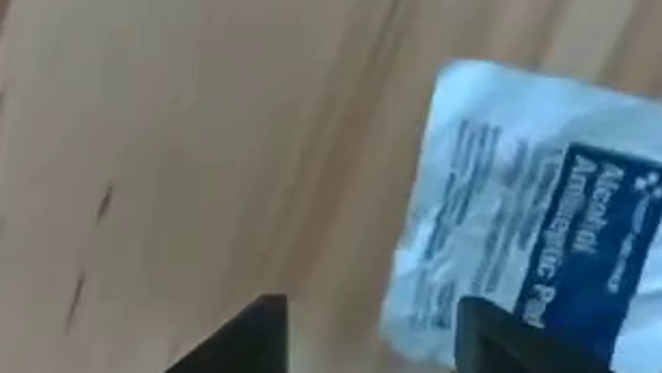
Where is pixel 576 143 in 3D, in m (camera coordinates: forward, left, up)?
(0.116, -0.040, 0.007)

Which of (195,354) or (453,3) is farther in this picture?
(453,3)

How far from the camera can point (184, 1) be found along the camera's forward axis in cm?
10.9

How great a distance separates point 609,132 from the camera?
116 millimetres

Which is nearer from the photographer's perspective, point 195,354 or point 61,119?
point 195,354

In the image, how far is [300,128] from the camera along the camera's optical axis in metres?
0.114

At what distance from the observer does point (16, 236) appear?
0.114 metres

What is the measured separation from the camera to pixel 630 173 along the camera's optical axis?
11.7 cm

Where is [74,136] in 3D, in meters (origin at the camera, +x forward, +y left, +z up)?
(0.112, 0.042, 0.008)

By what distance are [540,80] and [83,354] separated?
0.294 feet

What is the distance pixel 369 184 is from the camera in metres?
0.116

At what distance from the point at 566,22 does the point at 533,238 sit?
3.5 cm

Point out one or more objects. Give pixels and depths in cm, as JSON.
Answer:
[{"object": "white packet", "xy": [563, 229], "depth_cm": 11.9}]

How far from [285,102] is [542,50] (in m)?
0.042

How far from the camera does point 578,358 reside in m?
0.081

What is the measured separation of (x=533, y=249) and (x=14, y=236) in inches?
3.43

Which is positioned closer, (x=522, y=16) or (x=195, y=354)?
(x=195, y=354)

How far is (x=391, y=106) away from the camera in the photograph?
11.4 cm
